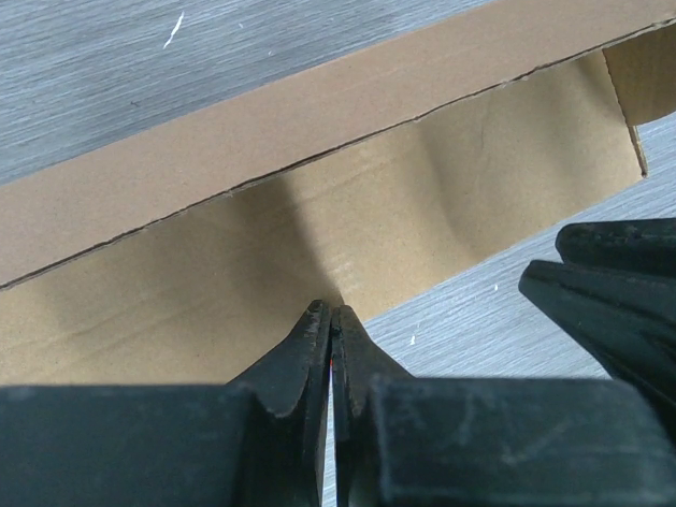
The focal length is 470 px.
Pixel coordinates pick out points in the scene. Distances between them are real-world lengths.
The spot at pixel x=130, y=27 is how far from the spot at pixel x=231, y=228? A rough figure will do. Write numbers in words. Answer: two hundred twenty-one millimetres
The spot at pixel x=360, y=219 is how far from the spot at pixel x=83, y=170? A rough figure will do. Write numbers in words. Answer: seventy-nine millimetres
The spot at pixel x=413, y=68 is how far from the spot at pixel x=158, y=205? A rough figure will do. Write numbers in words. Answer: seventy millimetres
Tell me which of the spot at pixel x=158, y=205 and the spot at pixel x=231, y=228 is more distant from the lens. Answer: the spot at pixel x=231, y=228
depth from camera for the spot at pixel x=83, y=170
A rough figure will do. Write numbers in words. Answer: one hundred sixteen millimetres
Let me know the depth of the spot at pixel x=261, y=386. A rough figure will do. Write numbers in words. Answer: eighty millimetres
